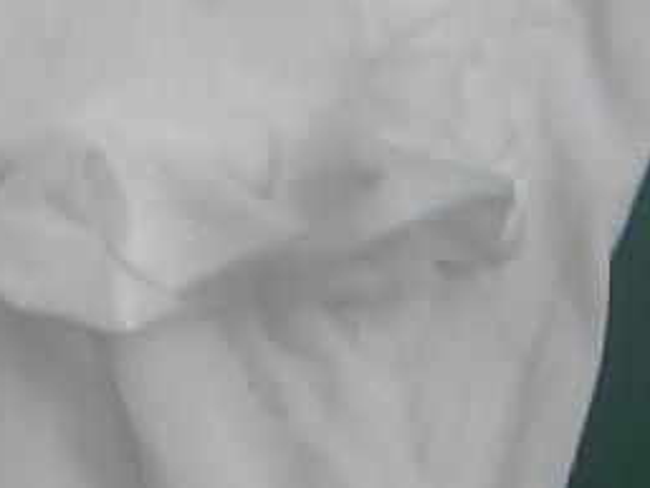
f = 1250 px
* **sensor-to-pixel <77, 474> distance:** 28.1 cm.
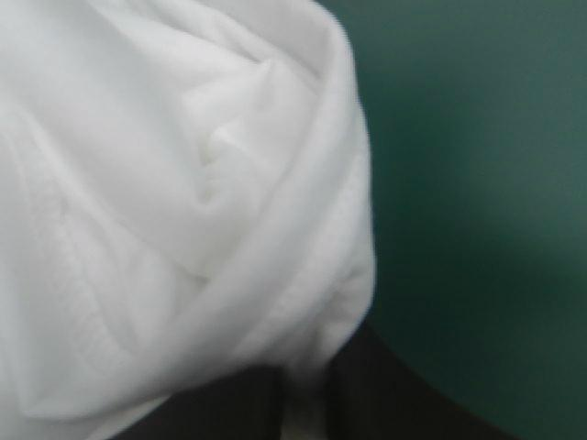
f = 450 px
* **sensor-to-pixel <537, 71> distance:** 10.3 cm.
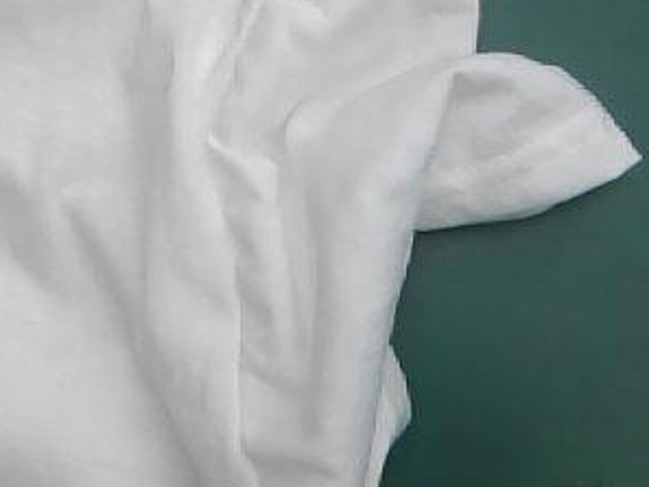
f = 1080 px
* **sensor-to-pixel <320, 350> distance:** 25.9 cm.
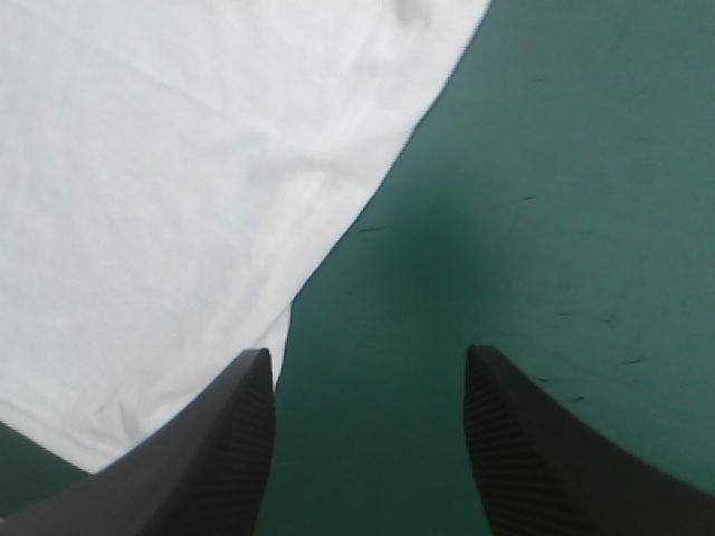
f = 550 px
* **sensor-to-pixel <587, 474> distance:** 7.2 cm.
